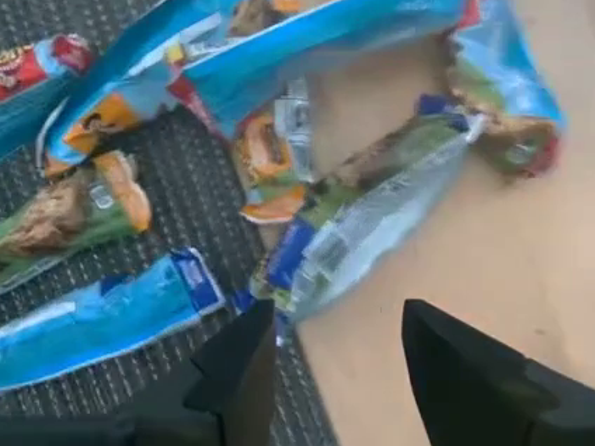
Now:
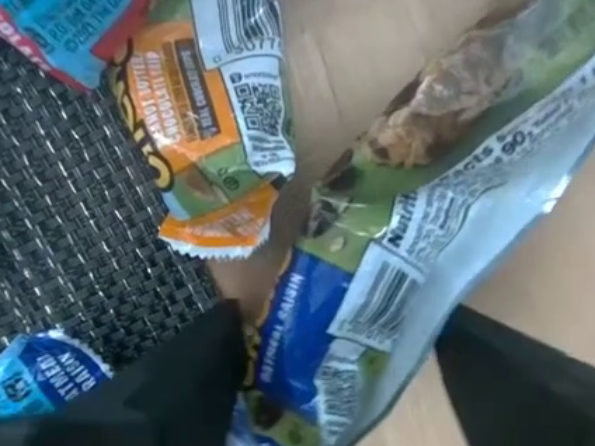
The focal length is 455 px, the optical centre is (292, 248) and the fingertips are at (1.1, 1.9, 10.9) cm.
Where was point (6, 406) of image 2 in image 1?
[161, 281]
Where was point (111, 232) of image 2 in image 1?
[214, 212]
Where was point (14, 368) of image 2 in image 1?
[167, 263]
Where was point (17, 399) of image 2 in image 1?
[167, 278]
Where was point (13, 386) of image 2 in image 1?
[166, 272]
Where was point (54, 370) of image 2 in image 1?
[184, 268]
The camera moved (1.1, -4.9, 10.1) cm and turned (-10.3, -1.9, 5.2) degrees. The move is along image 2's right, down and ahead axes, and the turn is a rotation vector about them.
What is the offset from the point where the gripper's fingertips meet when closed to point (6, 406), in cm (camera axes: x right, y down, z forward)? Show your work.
Same point in image 1: (161, 281)
Lens distortion: small
Corrected for the turn = (161, 281) rotated by (10.3, 1.9, -5.2) degrees = (177, 210)
Disparity in y = 210 − 406 = -196 px
Pixels from centre = 210 − 248 = -38 px
Depth = (focal length × move down − pixels from centre × move ahead) ÷ disparity = (455 × (-4.9) − (-38) × 10.1) ÷ (-196) = (-2229.5 − (-383.8)) ÷ (-196) = -1845.7 ÷ (-196) = 9.4 cm
Right of the camera = (x − centre x) × depth ÷ focal length = (6 − 292) × 9.4 ÷ 455 = -5.9 cm
Down from the camera = (y − centre y) × depth ÷ focal length = (406 − 248) × 9.4 ÷ 455 = 3.3 cm
From the fingertips = (right, down, depth) − fingertips = (-5.9, 3.3, 9.4) − (1.1, 1.9, 10.9) = (-7.0, 1.4, -1.5) cm
Between the fingers? no
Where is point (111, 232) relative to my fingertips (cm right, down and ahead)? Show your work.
Same point in image 1: (214, 212)
Lens distortion: small
Corrected for the turn = (214, 212) rotated by (10.3, 1.9, -5.2) degrees = (221, 135)
Disparity in x = 221 − 111 = 110 px
Pixels from centre = 221 − 292 = -71 px
Depth = (focal length × move right − pixels from centre × move ahead) ÷ disparity = (455 × 1.1 − (-71) × 10.1) ÷ 110 = (500.5 − (-717.1)) ÷ 110 = 1217.6 ÷ 110 = 11.1 cm
Right of the camera = (x − centre x) × depth ÷ focal length = (111 − 292) × 11.1 ÷ 455 = -4.4 cm
Down from the camera = (y − centre y) × depth ÷ focal length = (232 − 248) × 11.1 ÷ 455 = -0.4 cm
From the fingertips = (right, down, depth) − fingertips = (-4.4, -0.4, 11.1) − (1.1, 1.9, 10.9) = (-5.5, -2.3, 0.2) cm
Between the fingers? no
